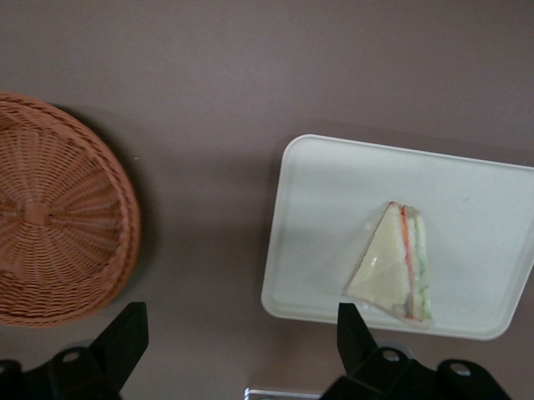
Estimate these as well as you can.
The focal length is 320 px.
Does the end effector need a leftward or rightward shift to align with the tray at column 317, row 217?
Right!

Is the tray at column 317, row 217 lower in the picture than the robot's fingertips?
No.

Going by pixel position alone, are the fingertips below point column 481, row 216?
Yes.

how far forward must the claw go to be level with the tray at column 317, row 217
11.1 in from the fingertips.

